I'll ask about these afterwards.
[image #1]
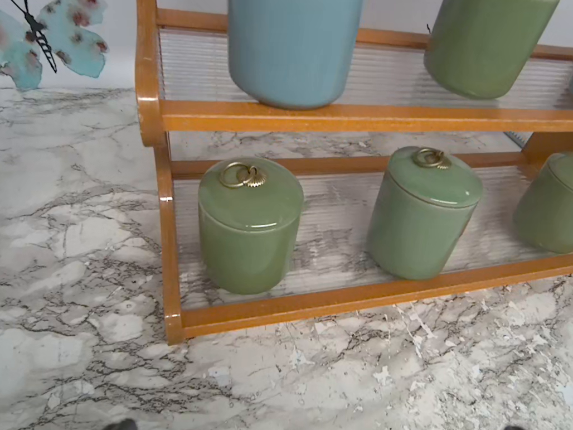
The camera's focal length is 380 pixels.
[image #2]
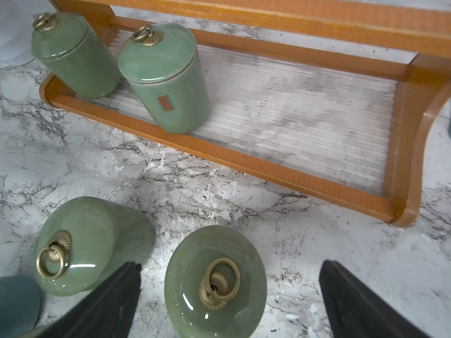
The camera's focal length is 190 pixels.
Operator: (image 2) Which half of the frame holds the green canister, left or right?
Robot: left
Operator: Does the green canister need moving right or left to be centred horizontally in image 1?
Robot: left
